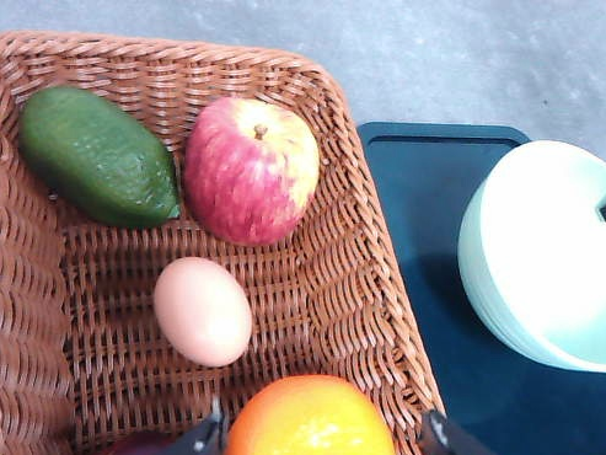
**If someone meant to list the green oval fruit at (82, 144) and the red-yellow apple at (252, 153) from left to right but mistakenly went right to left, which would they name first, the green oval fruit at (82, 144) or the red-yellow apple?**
The red-yellow apple

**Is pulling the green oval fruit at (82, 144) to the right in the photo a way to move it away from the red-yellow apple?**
No

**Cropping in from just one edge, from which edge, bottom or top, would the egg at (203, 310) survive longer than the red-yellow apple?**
Top

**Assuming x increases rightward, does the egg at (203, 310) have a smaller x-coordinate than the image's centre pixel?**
Yes

